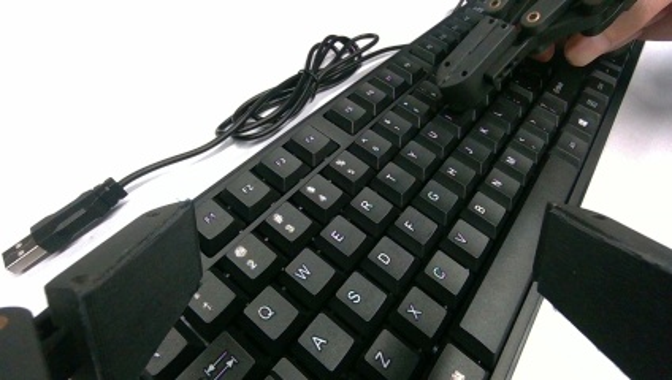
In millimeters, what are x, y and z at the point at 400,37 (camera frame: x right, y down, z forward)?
(49, -118, 264)

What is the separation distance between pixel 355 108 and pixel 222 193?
78mm

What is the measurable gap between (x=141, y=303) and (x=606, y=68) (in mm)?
301

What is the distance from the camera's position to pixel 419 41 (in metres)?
0.228

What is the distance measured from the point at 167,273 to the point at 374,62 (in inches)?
8.17

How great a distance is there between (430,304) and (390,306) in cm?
1.4

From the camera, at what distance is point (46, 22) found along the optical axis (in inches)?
8.91

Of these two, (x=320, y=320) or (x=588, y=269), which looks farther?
(x=320, y=320)

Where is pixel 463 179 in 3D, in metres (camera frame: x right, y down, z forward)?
(0.058, -0.005, 0.156)

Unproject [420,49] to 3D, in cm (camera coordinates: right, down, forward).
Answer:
(5.4, -8.9, 21.7)

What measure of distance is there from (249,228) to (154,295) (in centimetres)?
6.3

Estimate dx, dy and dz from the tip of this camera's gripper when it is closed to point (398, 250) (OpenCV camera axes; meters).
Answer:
(0.014, 0.016, 0.017)

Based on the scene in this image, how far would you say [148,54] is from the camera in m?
0.219

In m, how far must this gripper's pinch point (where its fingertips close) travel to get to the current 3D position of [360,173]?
0.039

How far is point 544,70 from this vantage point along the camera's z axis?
0.735 ft

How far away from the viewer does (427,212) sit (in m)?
0.145

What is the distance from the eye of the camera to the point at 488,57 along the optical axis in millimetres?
155

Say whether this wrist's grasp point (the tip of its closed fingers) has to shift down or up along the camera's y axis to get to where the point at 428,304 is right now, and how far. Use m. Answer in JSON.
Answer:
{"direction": "down", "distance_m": 0.033}

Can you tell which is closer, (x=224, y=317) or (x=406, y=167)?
(x=224, y=317)

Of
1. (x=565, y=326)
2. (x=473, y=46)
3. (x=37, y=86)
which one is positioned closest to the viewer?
(x=565, y=326)

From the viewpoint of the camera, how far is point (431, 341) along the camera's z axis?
0.373ft

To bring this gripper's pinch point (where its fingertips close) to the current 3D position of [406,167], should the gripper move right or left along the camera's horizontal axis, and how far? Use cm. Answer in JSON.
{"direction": "right", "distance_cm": 2.3}

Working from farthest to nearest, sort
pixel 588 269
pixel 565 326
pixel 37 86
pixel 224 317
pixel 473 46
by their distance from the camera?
pixel 37 86 → pixel 473 46 → pixel 565 326 → pixel 224 317 → pixel 588 269

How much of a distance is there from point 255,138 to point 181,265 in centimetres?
11.0

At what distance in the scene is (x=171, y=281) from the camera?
7.4cm

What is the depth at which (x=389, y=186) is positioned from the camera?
0.148 meters

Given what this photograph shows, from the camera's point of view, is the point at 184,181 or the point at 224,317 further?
the point at 184,181
